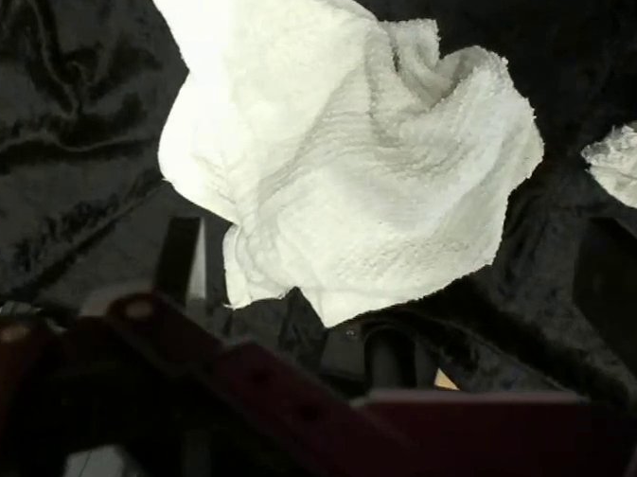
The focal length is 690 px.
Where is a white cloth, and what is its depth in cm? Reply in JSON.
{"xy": [353, 142], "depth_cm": 32.0}
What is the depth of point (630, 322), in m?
0.136
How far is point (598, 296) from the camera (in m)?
0.149
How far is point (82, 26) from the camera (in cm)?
38.8
